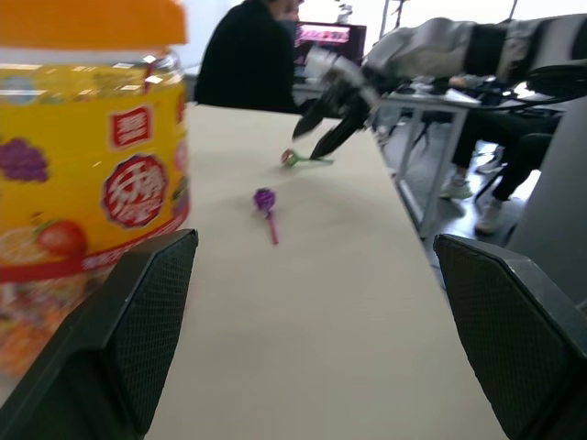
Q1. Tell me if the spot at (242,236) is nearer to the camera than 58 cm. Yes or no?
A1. yes

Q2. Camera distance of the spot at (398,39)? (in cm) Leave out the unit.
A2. 41.1

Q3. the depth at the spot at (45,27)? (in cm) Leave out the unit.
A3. 11.9

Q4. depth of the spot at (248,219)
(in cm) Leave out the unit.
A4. 38.1

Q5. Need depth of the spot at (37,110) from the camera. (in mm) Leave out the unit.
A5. 124

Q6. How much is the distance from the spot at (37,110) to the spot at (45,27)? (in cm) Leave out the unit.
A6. 2.8

